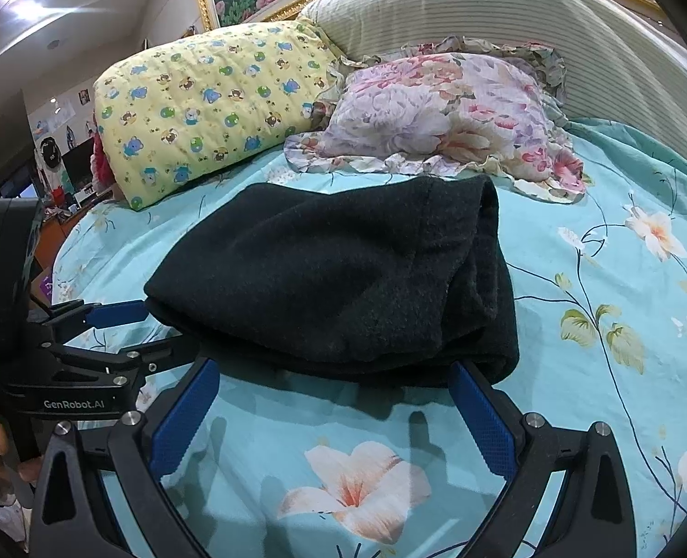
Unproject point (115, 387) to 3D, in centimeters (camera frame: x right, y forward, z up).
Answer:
(-9.6, 8.3, -4.6)

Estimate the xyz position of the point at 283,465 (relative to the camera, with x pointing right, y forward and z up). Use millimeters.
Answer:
(-31, 123, -98)

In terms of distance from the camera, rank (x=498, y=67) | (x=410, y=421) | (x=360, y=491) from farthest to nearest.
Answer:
1. (x=498, y=67)
2. (x=410, y=421)
3. (x=360, y=491)

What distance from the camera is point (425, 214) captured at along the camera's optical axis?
0.448 ft

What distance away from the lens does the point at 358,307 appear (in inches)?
5.33

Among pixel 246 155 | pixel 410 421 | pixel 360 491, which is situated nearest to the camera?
pixel 360 491

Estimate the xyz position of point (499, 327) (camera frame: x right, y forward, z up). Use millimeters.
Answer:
(72, 115, -22)

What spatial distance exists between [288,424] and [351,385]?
4.3 cm

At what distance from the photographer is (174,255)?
0.19 metres

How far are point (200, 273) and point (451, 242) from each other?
0.15m

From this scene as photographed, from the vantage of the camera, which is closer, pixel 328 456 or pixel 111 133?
pixel 328 456

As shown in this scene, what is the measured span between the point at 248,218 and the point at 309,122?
35.9cm

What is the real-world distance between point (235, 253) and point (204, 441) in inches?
5.11

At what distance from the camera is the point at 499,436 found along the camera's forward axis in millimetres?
69

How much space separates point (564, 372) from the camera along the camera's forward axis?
0.13m

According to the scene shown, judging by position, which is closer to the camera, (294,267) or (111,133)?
(294,267)

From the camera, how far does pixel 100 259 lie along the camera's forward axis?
0.31 m

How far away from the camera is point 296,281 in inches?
5.83

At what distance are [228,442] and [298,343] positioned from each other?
0.08 metres

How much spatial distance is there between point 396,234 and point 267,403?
12.2 centimetres

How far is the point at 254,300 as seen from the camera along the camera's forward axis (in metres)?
0.15

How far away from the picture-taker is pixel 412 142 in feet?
1.18

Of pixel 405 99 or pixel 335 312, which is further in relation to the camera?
pixel 405 99
